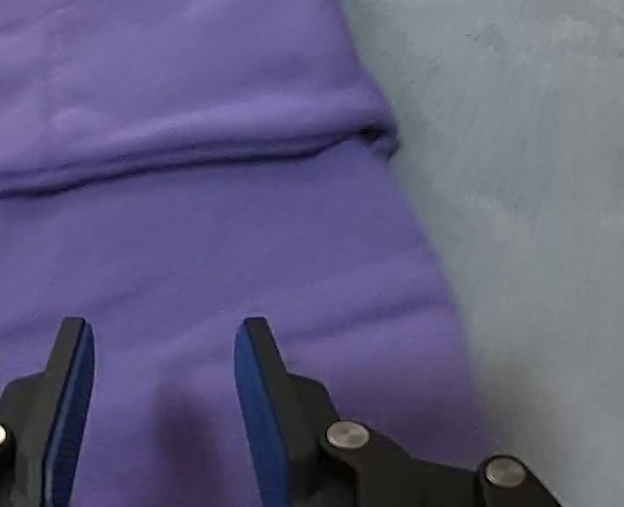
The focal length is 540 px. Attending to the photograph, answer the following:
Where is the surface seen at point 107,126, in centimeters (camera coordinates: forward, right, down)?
(21.3, -8.6, -5.4)

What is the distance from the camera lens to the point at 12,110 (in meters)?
0.223

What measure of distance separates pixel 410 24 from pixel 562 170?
0.096 meters

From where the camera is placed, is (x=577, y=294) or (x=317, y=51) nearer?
(x=577, y=294)

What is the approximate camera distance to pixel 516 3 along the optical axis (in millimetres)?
232

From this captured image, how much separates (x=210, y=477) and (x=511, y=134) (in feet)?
0.547

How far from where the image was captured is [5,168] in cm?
21.0

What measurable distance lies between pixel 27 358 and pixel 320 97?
5.89 inches

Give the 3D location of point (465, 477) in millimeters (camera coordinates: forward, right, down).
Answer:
(83, 28, 37)

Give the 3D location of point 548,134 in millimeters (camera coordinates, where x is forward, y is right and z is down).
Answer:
(204, 100, -44)

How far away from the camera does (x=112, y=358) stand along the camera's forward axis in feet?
0.578

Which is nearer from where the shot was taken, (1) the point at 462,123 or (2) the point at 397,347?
(2) the point at 397,347

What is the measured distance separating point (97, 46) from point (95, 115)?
4.7cm

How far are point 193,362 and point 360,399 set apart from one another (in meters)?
0.055

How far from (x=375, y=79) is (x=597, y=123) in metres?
0.100

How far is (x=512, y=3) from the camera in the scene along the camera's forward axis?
0.232 meters

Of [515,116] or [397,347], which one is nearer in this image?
[397,347]

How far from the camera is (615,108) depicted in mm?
205

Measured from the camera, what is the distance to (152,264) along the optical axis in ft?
0.630

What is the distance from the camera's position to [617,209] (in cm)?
18.8

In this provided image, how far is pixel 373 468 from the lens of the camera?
0.077m
